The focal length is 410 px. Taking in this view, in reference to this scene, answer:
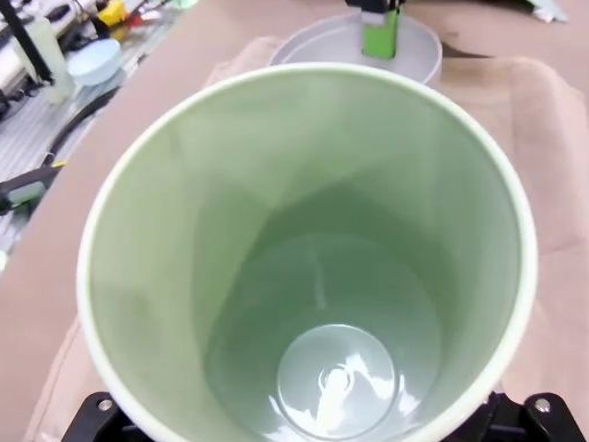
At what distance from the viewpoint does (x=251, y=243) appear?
0.143 meters

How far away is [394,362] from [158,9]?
899 millimetres

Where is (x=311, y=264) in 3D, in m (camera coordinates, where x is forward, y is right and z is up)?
(0.159, 0.006, -0.017)

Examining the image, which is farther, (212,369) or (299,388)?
(299,388)

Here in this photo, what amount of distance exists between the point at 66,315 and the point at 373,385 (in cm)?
23.1

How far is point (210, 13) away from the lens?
20.05 inches

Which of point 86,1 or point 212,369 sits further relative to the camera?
point 86,1

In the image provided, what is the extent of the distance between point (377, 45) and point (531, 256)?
238 mm

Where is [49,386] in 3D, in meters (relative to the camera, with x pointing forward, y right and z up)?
(0.241, -0.175, -0.116)

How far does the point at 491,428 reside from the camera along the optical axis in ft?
0.273

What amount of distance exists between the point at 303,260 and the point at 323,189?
35mm

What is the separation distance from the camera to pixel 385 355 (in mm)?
169

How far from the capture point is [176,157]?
109 millimetres

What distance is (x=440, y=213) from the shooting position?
0.113 m

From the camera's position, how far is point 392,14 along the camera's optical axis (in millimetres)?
243

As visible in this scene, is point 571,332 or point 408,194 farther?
point 571,332

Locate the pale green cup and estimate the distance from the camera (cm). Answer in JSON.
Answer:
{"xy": [315, 278], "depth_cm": 16.4}

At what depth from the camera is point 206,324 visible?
134mm
